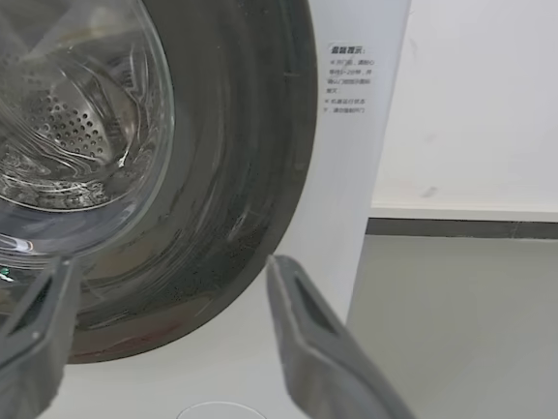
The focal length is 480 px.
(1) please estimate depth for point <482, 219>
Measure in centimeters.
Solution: 114.6cm
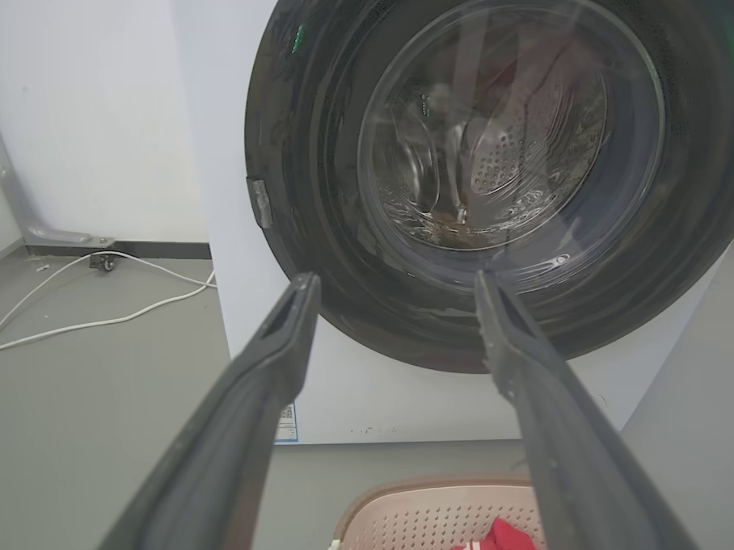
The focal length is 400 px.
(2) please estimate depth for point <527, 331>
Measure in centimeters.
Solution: 8.0cm
